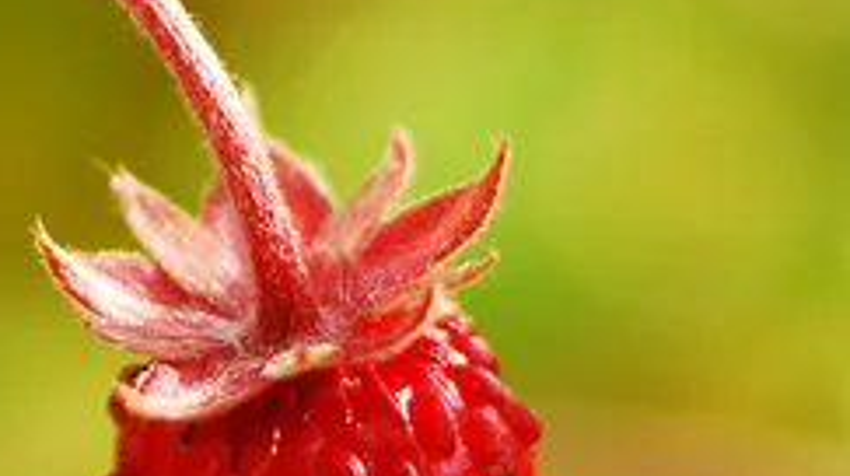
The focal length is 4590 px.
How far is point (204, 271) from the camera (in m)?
0.126
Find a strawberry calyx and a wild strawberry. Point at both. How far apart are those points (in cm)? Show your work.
Strawberry calyx: at (229, 299), depth ≈ 12.6 cm
Wild strawberry: at (239, 330), depth ≈ 12.6 cm
Gap in the image plane ≈ 0.1 cm
Depth gap = 12.6 − 12.6 = 0.0 cm
Distance = √(gap in the image plane² + depth gap²) = √(0.1² + 0.0²) = 0.1 cm
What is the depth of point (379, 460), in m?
0.128
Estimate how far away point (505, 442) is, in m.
0.130
